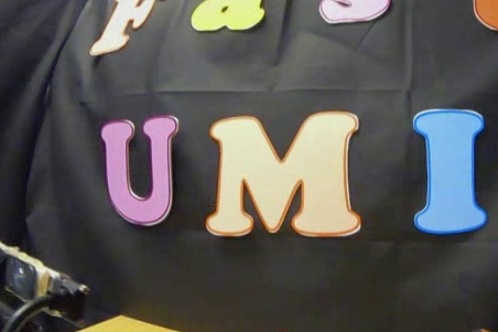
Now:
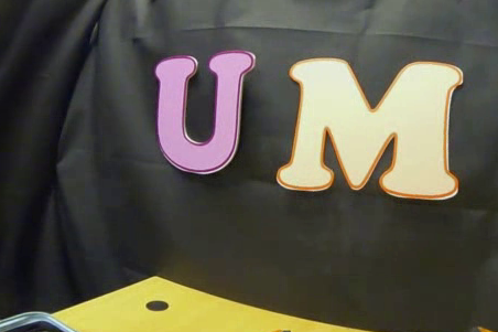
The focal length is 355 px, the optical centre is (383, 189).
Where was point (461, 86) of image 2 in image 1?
[357, 131]
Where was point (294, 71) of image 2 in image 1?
[214, 130]
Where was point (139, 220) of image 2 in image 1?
[100, 267]
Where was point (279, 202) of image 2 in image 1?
[212, 246]
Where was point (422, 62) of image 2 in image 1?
[322, 112]
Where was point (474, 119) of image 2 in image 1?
[372, 159]
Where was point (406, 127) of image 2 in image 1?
[310, 174]
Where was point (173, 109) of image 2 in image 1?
[118, 169]
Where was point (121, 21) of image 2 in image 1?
[69, 85]
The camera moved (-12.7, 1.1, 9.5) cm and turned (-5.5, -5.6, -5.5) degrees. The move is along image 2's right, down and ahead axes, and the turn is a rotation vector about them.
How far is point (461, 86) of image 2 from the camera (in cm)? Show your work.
In image 1: (357, 131)
Lens distortion: too large to triangulate
Estimated depth: about 70.7 cm
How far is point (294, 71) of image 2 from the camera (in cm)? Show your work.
In image 1: (214, 130)
Lens distortion: too large to triangulate
Estimated depth: about 72.9 cm
